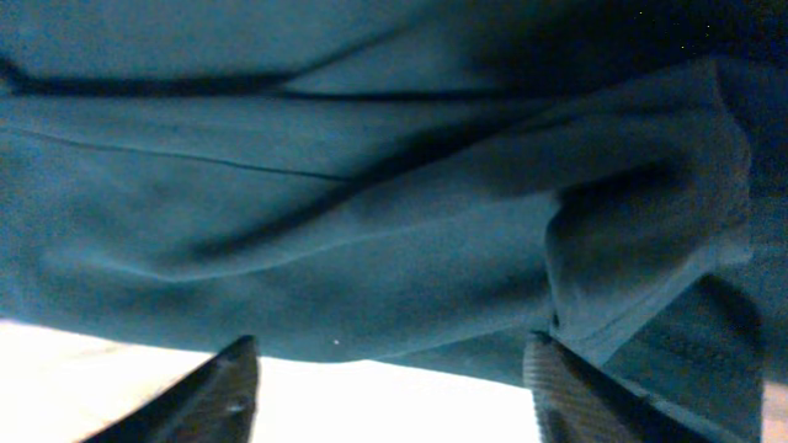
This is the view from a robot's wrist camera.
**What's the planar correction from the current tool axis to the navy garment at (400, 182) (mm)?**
right by 4 millimetres, then up by 21 millimetres

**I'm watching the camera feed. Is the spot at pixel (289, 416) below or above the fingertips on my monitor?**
below

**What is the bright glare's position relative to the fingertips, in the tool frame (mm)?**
left by 209 millimetres, then down by 135 millimetres, then forward by 122 millimetres

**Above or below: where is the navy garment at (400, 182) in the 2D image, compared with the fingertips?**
above

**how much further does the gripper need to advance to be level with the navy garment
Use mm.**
about 72 millimetres

